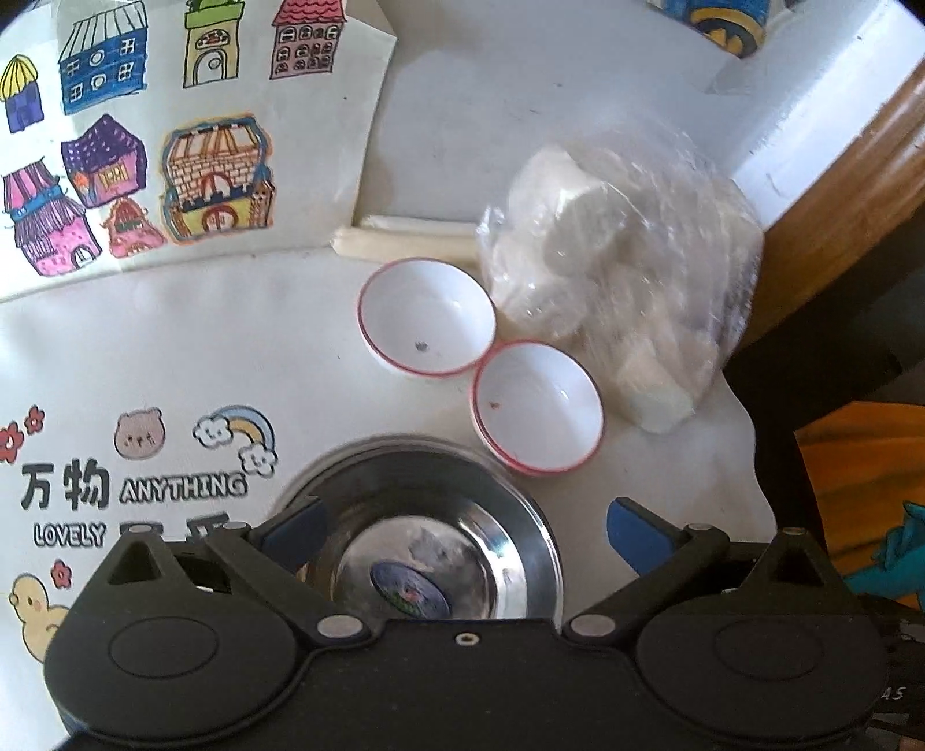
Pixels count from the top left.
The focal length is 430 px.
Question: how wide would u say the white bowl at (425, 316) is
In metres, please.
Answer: roughly 0.088 m

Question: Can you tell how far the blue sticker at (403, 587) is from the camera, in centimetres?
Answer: roughly 22.0 cm

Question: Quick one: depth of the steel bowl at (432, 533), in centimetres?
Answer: roughly 23.6 cm

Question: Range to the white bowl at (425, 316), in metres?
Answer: roughly 0.285 m

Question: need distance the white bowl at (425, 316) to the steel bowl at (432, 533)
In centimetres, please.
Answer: roughly 14.0 cm

